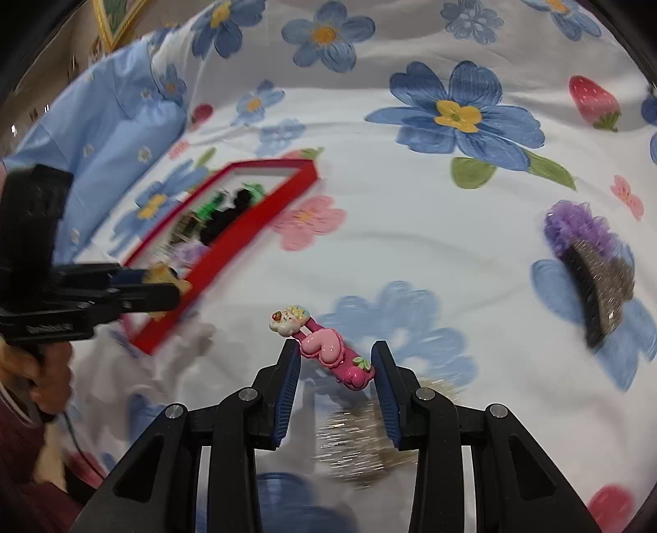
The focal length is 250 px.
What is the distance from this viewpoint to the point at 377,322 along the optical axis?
0.560 feet

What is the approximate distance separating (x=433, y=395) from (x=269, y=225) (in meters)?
0.24

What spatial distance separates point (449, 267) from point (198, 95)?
0.78 m

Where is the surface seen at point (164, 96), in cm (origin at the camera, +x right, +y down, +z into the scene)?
(-58.0, -63.4, 53.8)

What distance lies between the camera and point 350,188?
267mm

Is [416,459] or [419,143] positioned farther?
[419,143]

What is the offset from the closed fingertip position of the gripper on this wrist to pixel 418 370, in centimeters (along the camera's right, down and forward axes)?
(5.2, 1.9, 1.6)

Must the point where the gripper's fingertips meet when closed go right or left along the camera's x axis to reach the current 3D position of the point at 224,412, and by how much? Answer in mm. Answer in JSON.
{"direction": "left", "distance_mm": 35}

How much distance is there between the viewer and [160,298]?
0.462 feet

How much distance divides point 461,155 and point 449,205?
109mm

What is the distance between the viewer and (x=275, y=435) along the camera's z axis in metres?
0.07

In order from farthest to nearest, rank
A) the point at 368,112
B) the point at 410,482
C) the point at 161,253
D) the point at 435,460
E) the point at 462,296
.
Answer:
the point at 368,112
the point at 161,253
the point at 462,296
the point at 410,482
the point at 435,460

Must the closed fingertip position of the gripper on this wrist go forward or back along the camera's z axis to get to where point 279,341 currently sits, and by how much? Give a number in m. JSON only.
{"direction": "forward", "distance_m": 0.051}

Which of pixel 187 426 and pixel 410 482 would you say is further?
pixel 410 482

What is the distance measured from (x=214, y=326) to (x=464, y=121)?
0.43m

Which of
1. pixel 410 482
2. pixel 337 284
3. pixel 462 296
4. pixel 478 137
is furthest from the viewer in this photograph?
pixel 478 137

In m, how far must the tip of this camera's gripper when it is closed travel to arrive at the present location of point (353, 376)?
0.02

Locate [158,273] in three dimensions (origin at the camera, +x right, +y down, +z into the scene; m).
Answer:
(-0.124, -0.006, 0.148)

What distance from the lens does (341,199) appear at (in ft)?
0.85

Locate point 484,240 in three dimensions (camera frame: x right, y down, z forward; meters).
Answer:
(0.127, -0.035, 0.185)

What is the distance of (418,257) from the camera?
0.19 m

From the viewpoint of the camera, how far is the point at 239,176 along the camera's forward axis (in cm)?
37.9

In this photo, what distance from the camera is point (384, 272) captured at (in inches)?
7.56

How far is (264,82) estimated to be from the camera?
1.400ft

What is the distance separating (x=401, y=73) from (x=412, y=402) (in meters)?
0.48

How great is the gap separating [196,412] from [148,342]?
0.17 m

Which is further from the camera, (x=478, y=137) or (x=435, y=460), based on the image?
(x=478, y=137)
